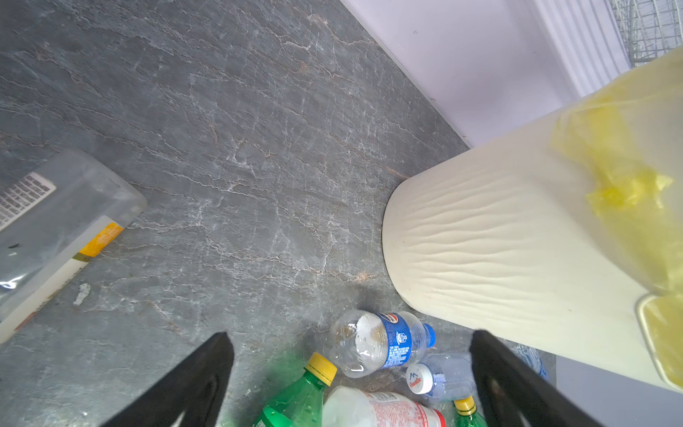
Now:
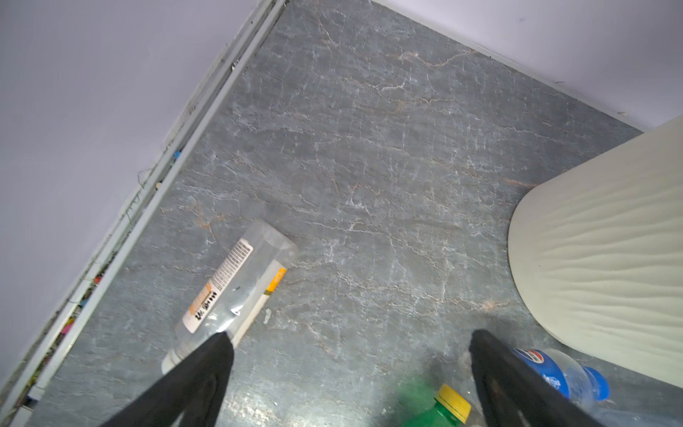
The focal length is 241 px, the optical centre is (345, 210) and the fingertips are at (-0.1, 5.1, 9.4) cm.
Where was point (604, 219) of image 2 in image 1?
[450, 203]
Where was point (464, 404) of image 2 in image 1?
[331, 368]
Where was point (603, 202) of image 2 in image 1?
[451, 190]
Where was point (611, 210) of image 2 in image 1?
[455, 197]
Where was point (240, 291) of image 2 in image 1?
[20, 251]
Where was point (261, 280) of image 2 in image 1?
[70, 238]
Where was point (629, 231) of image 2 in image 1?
[465, 213]
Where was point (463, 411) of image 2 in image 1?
[330, 374]
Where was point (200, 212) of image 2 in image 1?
out of view
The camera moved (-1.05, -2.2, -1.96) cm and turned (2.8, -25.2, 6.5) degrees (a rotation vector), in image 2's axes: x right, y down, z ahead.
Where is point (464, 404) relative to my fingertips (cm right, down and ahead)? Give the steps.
Match in image 1: (331, 368)
Lens distortion: small
Without the rotation = (331, 368) rotated by (-2.8, 25.2, -6.5) degrees = (465, 396)
Shift in y = 396 − 404 = -8 px, too small to triangulate
Depth by eye ≈ 23.8 cm
Right of the camera ≈ 11.8 cm
Down from the camera ≈ 18.0 cm
From the fingertips = (right, down, depth) − fingertips = (11.8, 18.0, 23.8) − (-0.1, 5.1, 9.4) = (11.9, 12.9, 14.4) cm
Is that point where the fingertips would close? no
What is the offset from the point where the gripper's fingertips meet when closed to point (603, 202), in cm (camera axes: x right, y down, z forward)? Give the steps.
Match in image 1: (451, 190)
Lens distortion: small
Without the rotation = (451, 190) rotated by (-2.8, 25.2, -6.5) degrees = (616, 173)
Shift in y = 173 − 202 = -29 px
Pixels from centre = 173 − 210 = -37 px
Depth = (focal length × move down − pixels from centre × move ahead) ÷ shift = (241 × (-2.2) − (-37) × (-1.96)) ÷ (-29) = (-530.2 − 72.52) ÷ (-29) = -602.72 ÷ (-29) = 20.8 cm
Right of the camera ≈ 22.4 cm
Down from the camera ≈ -0.6 cm
From the fingertips = (right, down, depth) − fingertips = (22.4, -0.6, 20.8) − (-0.1, 5.1, 9.4) = (22.5, -5.7, 11.4) cm
Is that point where the fingertips would close? no
